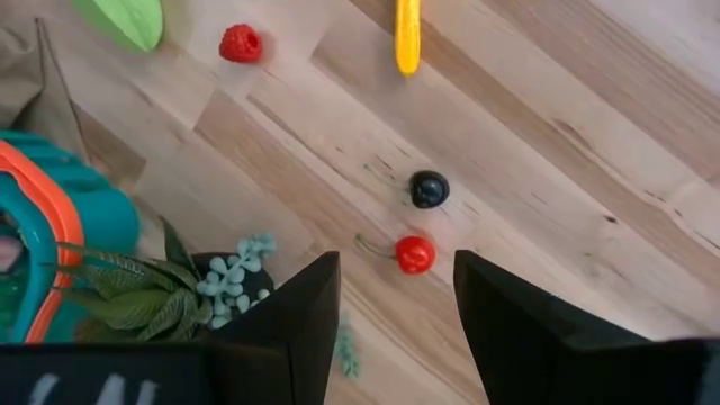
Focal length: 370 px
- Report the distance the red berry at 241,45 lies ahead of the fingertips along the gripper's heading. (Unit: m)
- ~0.142m
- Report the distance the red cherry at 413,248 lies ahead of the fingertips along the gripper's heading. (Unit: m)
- ~0.115m
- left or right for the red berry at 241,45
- Left
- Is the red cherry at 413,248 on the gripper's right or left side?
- Right
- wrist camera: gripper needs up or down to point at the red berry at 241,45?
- Up
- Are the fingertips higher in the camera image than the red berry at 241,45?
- No
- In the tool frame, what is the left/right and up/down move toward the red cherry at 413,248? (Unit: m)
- 0.020m right, 0.055m down
